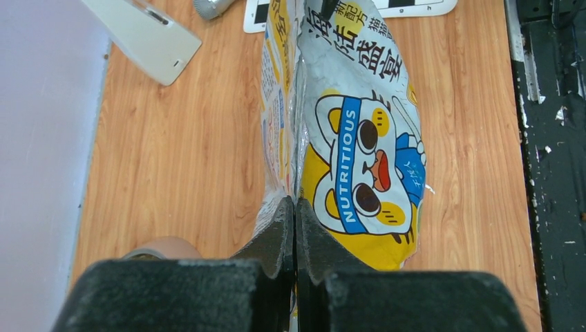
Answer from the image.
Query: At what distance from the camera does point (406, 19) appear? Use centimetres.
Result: That's 43.1 centimetres.
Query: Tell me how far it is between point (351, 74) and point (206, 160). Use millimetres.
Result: 332 millimetres or so.
